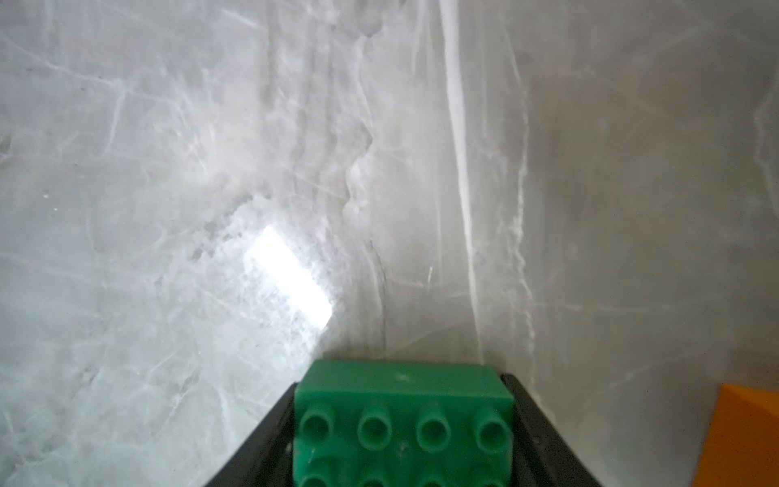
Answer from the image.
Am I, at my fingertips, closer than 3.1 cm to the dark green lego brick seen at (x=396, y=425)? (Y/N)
Y
